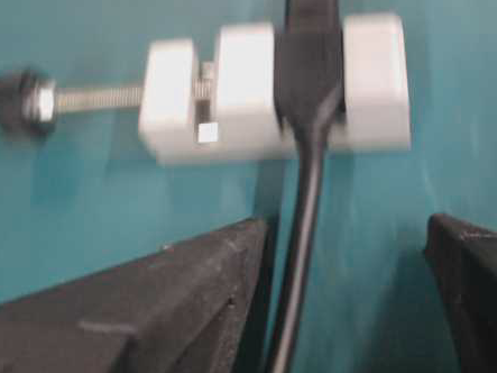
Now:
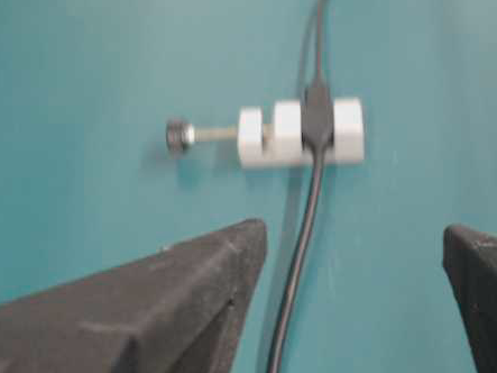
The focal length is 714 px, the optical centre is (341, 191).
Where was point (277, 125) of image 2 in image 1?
[223, 84]
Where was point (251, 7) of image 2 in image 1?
out of view
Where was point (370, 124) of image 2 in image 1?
[419, 55]
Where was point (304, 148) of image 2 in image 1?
[283, 129]
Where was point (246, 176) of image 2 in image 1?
[168, 177]
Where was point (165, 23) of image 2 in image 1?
out of view
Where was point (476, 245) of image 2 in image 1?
on the gripper
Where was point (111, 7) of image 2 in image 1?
out of view
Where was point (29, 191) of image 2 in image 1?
out of view
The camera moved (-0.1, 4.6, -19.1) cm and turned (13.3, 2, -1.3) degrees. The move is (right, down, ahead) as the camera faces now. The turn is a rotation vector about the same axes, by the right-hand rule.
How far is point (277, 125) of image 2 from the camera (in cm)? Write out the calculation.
Match in image 1: (223, 84)
Lens distortion: small
Without the rotation = (223, 84) rotated by (-13.3, -2, 1.3) degrees = (199, 248)
Shift in y = 248 - 125 = 123 px
Pixels from centre = 248 - 191 = 57 px
Depth = (focal length · move down - pixels from centre · move ahead) / shift = (714 · 4.6 - 57 · (-19.1)) / 123 = (3284.4 - (-1088.7)) / 123 = 4373.1 / 123 = 35.6 cm
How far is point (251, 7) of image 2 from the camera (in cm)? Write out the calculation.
Match in image 1: out of view, so can't triangulate
Depth ≈ 47.0 cm
